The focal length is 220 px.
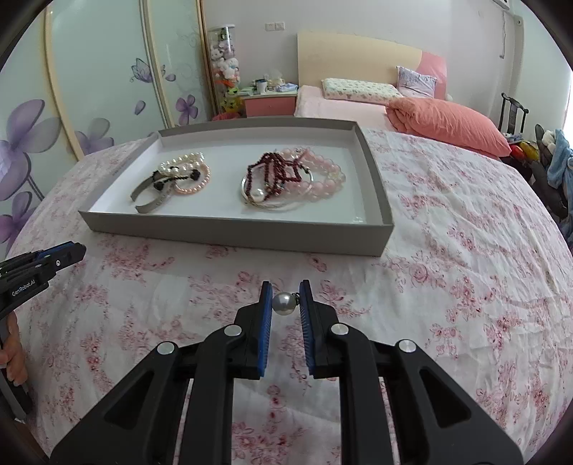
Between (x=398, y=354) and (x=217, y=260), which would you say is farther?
(x=217, y=260)

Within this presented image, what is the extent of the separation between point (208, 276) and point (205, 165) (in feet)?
0.52

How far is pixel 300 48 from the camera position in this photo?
144.7 cm

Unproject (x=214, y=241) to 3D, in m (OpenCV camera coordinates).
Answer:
(-0.058, 0.008, 0.172)

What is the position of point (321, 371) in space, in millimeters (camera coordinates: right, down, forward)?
(12, 48, 64)

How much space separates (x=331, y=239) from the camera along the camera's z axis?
151 mm

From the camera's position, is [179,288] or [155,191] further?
[155,191]

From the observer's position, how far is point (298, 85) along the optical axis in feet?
5.63

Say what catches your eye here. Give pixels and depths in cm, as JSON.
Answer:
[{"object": "tray", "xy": [229, 233], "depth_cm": 15.9}, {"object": "pearl", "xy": [284, 304], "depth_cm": 11.4}]

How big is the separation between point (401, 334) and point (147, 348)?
0.17 metres

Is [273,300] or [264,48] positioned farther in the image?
[264,48]

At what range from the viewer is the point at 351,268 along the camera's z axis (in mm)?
157

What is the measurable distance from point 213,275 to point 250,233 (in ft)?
0.14

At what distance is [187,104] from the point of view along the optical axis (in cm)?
147.7

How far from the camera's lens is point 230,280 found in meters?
0.16

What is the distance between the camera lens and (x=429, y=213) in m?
0.19

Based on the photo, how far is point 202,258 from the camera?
16.9 centimetres

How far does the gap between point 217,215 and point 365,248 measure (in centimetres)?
13.4
